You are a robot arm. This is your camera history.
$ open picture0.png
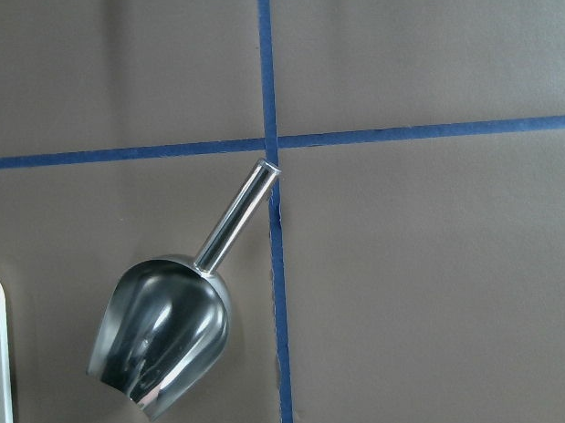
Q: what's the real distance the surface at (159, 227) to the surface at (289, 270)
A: ~119 mm
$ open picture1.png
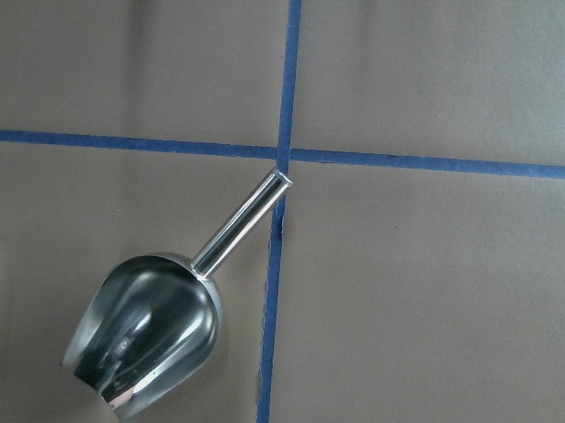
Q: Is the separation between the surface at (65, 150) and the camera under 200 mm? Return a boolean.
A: False
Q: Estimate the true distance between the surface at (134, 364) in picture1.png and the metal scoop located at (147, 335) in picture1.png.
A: Looks like 27 mm.
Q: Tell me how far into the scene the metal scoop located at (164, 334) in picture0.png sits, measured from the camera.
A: About 330 mm.
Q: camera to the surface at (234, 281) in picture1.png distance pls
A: The depth is 352 mm.
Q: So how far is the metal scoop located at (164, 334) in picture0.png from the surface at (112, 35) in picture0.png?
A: Best guess: 256 mm.
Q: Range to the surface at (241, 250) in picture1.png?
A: Looks like 352 mm.
